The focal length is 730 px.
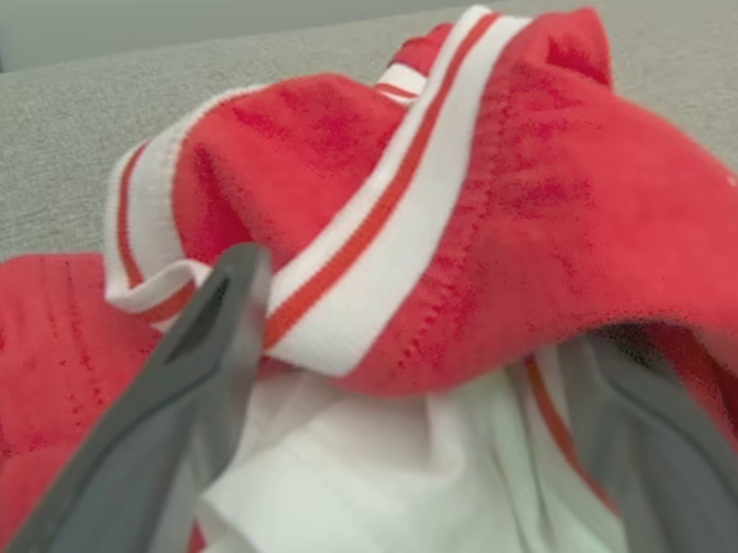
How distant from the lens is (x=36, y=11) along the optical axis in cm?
55.0

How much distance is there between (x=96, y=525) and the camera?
0.225 ft

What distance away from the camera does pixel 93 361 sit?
0.147m

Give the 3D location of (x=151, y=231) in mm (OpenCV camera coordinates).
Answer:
(-40, -8, 135)

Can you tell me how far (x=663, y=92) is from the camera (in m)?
0.356

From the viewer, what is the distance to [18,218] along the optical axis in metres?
0.253

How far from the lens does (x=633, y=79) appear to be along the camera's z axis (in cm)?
36.3

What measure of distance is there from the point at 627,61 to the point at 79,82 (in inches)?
10.88

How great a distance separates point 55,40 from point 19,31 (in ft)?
0.089

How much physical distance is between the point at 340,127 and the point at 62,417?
0.075 metres

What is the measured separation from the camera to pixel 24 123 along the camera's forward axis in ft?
0.964

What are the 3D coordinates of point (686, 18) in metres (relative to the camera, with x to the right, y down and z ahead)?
(0.201, -0.163, 0.433)

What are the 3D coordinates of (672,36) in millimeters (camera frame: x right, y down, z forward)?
(182, -144, 413)

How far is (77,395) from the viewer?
0.467 feet

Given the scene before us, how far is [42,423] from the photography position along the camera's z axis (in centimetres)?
13.9
